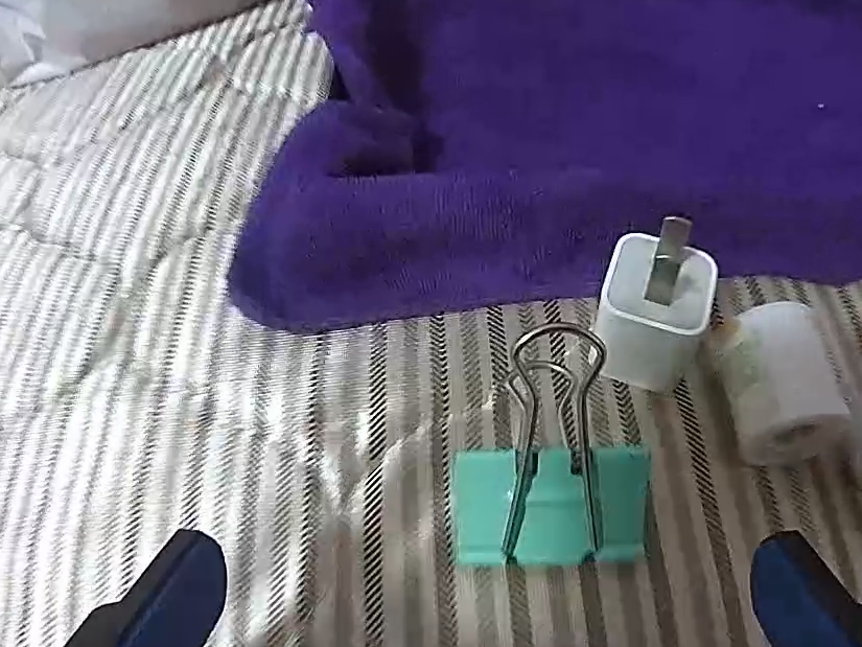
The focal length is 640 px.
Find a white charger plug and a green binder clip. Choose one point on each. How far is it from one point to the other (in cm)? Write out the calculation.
White charger plug: pixel (653, 314), depth: about 14.6 cm
Green binder clip: pixel (550, 487), depth: about 13.5 cm
Offset in the image plane: about 4.5 cm
Depth offset = 14.6 - 13.5 = 1.1 cm
Distance = sqrt(offset in the image plane^2 + depth offset^2) = sqrt(4.5^2 + 1.1^2) = 4.6 cm
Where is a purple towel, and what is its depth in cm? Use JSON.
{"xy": [668, 119], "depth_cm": 22.6}
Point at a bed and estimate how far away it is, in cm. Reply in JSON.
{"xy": [105, 297], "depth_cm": 18.6}
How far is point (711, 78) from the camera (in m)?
0.246
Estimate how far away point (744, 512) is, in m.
0.143
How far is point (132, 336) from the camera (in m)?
0.176
